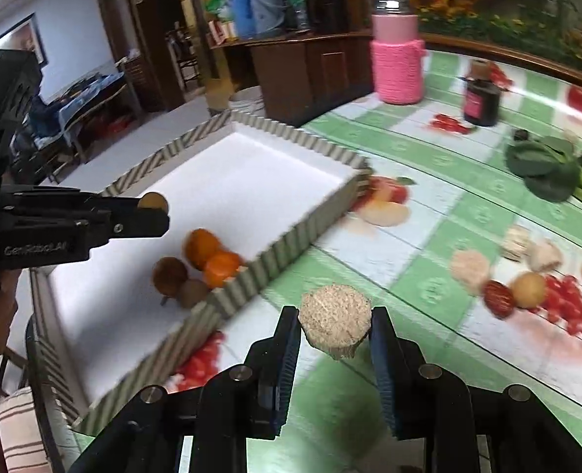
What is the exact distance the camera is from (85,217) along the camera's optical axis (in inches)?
5.17

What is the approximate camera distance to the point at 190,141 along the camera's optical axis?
359 millimetres

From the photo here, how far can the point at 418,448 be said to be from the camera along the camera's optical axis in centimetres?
12.5

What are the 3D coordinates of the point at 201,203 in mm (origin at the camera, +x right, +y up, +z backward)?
(-94, 34, -308)

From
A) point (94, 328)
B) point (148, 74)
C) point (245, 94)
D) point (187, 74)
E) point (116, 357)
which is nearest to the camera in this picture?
point (116, 357)

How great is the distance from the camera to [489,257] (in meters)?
0.200

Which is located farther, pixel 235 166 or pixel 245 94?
pixel 245 94

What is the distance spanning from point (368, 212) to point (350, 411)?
0.171 meters

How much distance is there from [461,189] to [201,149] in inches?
12.42

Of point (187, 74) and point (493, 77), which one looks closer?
point (493, 77)

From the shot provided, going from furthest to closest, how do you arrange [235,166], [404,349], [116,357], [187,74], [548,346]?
[187,74], [235,166], [116,357], [548,346], [404,349]

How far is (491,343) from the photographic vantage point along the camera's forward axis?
0.155 meters

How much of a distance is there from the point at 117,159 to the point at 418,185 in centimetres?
311.5

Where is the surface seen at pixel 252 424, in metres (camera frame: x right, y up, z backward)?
(-0.011, -0.046, -0.065)

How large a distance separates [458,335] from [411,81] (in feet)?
1.239

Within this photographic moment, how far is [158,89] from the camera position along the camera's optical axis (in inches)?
123.67

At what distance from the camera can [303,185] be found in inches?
11.81

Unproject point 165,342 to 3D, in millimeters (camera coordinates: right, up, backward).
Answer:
(-81, -66, -172)

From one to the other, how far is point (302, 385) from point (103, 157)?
3567 millimetres

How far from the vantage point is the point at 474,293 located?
183mm

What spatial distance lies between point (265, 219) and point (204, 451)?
9.20 inches

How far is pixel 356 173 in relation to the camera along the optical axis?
0.247 metres

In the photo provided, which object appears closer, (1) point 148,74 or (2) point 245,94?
(2) point 245,94
